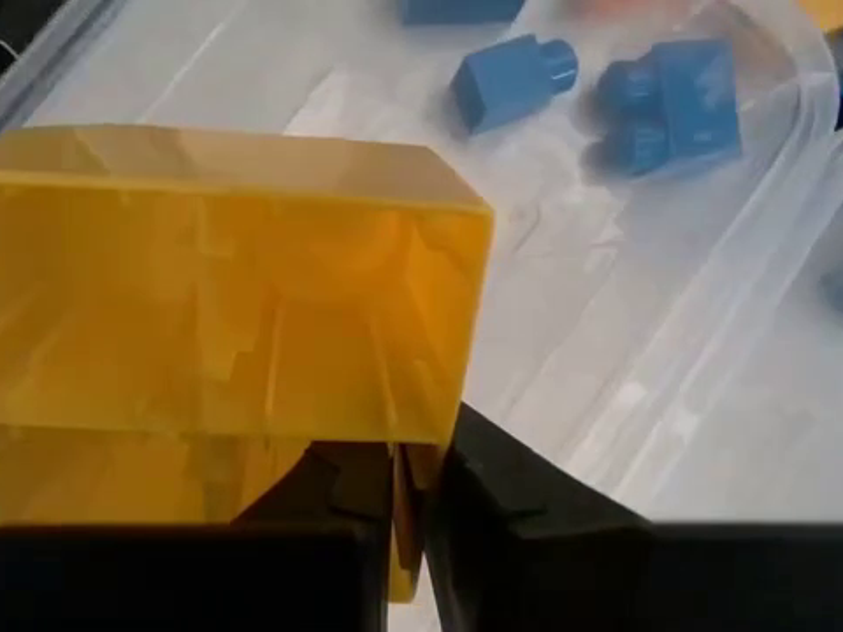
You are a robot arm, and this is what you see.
Q: Is the width of the blue block at pixel (x=511, y=76) smaller than 6 centimeters?
A: yes
Q: State which way the hollow yellow block at pixel (x=199, y=288) must move sideways for it to be horizontally centred in the photo.
A: right
Q: For the hollow yellow block at pixel (x=199, y=288) to end up at the blue block at pixel (x=511, y=76), does it shift right or left?
A: right
Q: Relative to the hollow yellow block at pixel (x=199, y=288), is the blue block at pixel (x=511, y=76) farther from or closer to the camera?
A: farther
